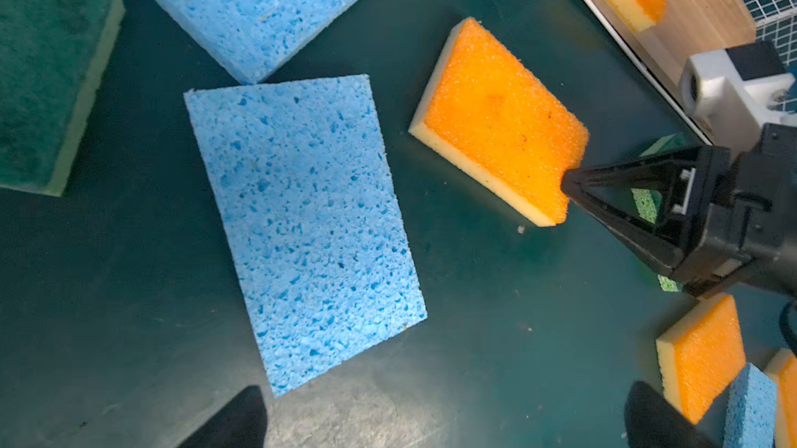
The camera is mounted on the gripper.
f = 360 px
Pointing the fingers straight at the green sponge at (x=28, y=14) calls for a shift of thirteen centimetres left and eight centimetres up.
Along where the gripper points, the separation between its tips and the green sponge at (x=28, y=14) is six centimetres.
